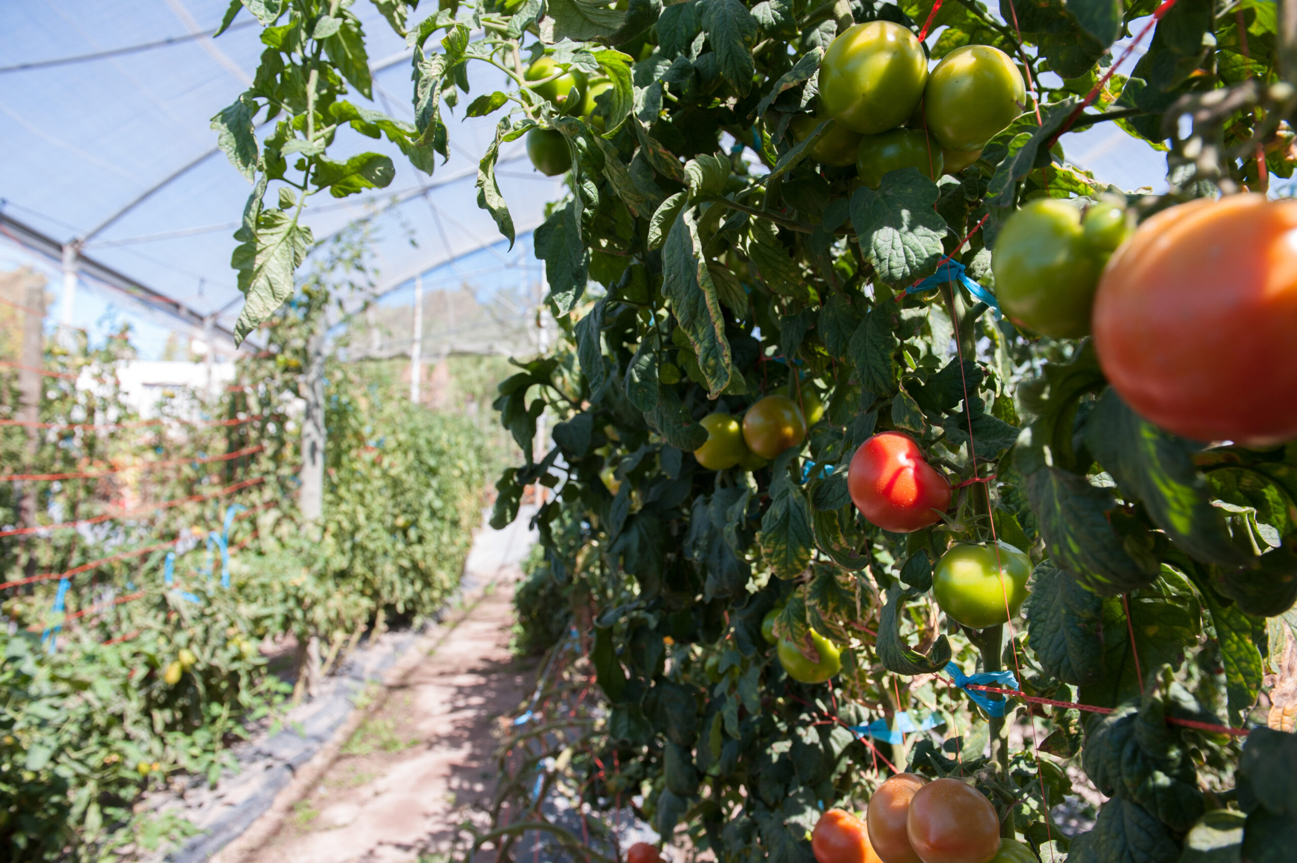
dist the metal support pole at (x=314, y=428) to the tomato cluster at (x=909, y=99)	3.768 meters
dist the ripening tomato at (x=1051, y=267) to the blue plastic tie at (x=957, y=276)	0.293 meters
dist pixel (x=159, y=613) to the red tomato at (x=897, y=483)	2.891 meters
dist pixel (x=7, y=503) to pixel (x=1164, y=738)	3.660 meters
